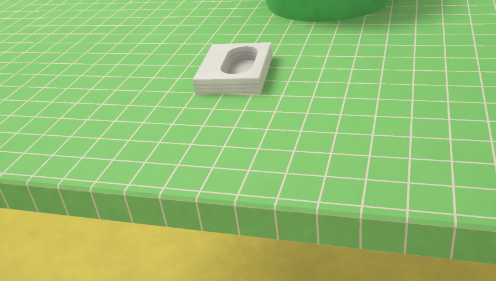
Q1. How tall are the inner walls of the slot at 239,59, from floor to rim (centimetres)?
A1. 1.4 centimetres

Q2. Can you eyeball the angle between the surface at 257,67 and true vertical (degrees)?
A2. 90°

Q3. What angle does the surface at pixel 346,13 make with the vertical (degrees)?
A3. 14°

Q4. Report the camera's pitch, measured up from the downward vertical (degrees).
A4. 57°

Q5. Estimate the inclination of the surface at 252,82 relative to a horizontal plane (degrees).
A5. 90°

